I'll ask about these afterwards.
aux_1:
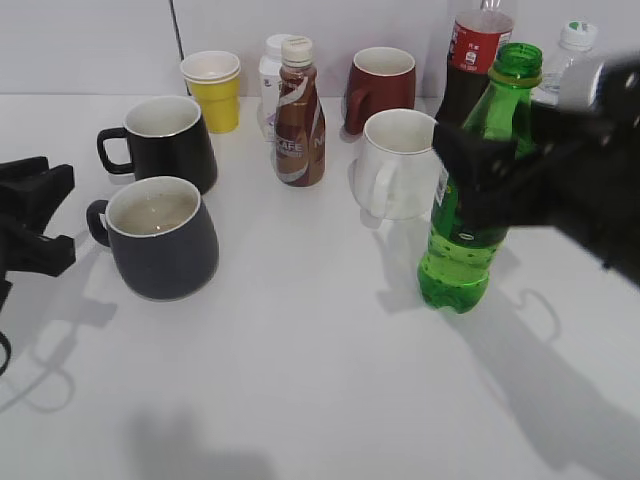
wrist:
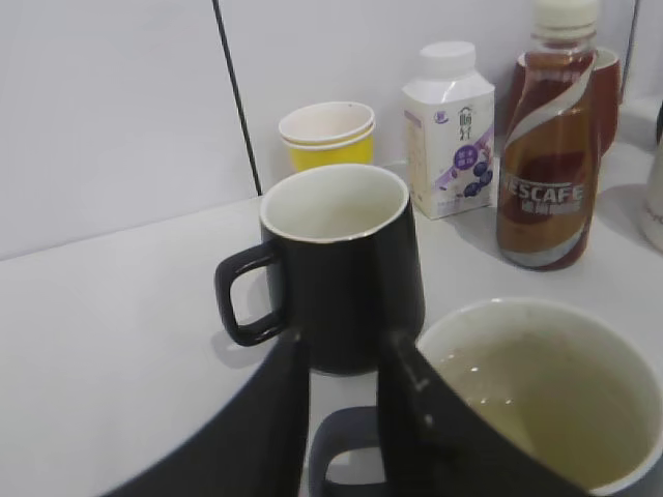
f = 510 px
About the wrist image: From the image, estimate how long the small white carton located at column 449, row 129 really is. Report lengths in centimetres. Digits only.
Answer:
12.9
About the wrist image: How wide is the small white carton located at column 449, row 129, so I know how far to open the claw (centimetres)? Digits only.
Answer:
6.4
